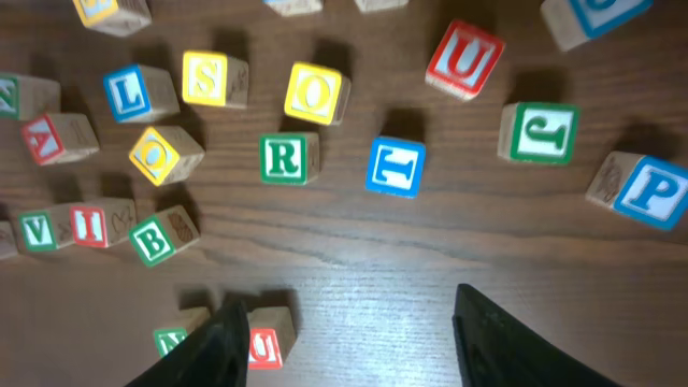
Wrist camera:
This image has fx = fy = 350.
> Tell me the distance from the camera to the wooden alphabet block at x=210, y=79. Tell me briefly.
I'd say 21.2cm.
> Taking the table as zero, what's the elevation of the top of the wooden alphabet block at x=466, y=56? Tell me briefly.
Its top is 3.0cm up.
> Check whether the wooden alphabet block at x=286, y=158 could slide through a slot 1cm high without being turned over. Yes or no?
No.
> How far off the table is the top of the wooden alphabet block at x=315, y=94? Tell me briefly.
It reaches 3.1cm.
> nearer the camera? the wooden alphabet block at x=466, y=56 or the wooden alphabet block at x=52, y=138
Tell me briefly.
The nearer one is the wooden alphabet block at x=466, y=56.
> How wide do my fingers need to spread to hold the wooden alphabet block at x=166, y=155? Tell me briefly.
It measures about 4.0cm.
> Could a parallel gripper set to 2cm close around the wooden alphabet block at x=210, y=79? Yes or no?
No.
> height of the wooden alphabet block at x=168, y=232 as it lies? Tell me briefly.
I'd say 3.0cm.
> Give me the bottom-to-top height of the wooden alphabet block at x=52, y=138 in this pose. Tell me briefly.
I'd say 3.0cm.
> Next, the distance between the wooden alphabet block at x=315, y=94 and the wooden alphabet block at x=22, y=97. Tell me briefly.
Roughly 21.9cm in a straight line.
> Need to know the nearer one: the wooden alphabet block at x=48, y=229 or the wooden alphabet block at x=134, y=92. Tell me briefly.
The closer one is the wooden alphabet block at x=134, y=92.
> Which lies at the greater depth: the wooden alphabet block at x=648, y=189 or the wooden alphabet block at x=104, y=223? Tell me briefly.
That would be the wooden alphabet block at x=104, y=223.
